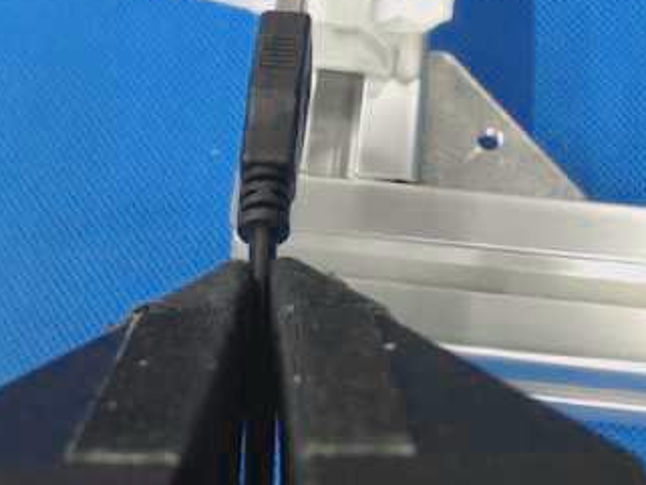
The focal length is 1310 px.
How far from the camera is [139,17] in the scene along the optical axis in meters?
0.27

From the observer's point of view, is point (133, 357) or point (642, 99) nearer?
point (133, 357)

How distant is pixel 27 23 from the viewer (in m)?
0.27

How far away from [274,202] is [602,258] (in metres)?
0.07

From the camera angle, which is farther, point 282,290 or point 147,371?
point 282,290

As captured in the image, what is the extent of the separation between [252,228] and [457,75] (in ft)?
0.28

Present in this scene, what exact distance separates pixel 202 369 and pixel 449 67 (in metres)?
0.14

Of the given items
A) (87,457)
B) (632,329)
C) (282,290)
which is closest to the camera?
(87,457)

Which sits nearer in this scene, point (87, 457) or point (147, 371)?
point (87, 457)

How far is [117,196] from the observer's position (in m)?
0.25

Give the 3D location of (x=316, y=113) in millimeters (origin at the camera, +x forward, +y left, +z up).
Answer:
(229, 1, 23)

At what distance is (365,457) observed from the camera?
8.3cm

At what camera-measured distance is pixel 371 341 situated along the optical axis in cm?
11.2

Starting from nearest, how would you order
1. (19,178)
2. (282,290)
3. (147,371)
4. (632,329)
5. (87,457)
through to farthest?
(87,457), (147,371), (282,290), (632,329), (19,178)

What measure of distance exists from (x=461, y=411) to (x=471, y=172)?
0.440ft

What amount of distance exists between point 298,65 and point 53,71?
10.6cm

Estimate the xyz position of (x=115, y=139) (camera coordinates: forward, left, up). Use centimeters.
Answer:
(25.5, 4.1, 2.0)

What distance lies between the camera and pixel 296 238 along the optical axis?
0.22 m

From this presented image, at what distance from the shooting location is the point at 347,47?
0.23 metres

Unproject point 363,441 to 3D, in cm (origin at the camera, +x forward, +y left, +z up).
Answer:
(8.6, -0.3, -1.3)

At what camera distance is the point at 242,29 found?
0.27 meters

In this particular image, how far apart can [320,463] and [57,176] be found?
0.589ft

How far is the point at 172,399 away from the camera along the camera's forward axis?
95 mm
